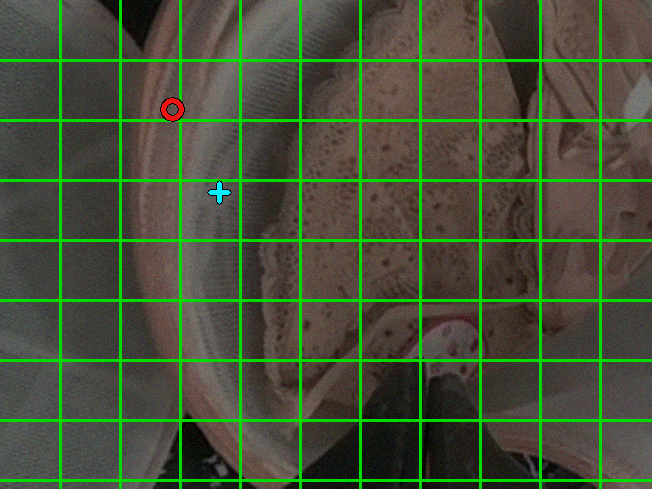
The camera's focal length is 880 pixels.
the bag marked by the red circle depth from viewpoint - 7.7 in.
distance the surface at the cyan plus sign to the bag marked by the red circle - 1.2 in.
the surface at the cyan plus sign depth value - 8.6 in.
